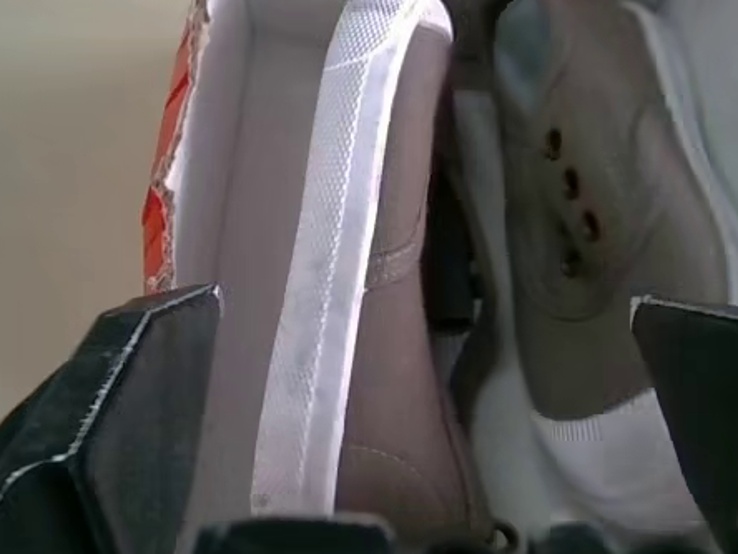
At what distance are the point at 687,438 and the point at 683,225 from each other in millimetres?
65

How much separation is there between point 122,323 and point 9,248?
14.9cm

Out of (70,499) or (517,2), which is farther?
(517,2)

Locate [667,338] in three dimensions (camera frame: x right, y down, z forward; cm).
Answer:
(4.3, 0.9, 9.2)

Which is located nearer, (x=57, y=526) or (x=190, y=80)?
(x=57, y=526)

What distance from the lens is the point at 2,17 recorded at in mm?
237

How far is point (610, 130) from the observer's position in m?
0.158

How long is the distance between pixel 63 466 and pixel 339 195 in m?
0.077

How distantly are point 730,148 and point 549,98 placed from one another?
0.161 feet

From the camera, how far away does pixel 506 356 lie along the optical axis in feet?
0.602

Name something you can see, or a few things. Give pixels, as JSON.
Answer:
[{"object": "shoes", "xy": [408, 263]}]

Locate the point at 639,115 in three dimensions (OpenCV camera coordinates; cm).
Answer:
(6.4, -3.8, 15.4)

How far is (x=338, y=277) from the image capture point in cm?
11.6

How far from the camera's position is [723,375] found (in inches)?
3.06

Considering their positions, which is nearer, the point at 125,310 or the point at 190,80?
the point at 125,310

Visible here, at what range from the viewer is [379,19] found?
148 millimetres

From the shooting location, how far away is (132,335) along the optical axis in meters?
0.072

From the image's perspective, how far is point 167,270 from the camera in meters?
0.113
